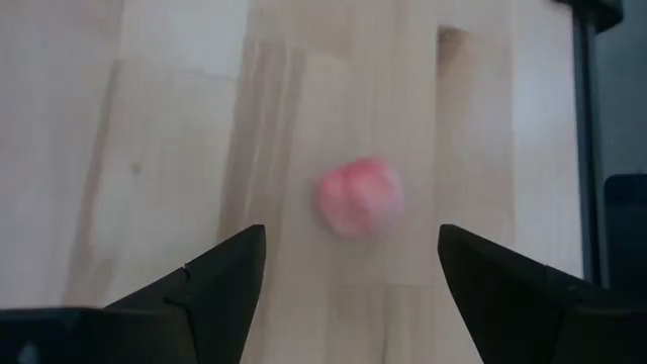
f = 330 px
What's the range from the camera to the spot at <134, 176>? A rough figure will do.
Answer: 12 cm.
How distant is the pink toy fruit @ <359, 197> from the spot at <419, 183>? A rough figure will do.
Answer: 5 cm.
Give me the depth of the pink toy fruit @ <359, 197>. A rough figure will do.
Answer: 12 cm.
Quick sanity check: the spot at <183, 55> more than 25 cm out from the camera? Reply YES or NO.
Answer: NO.
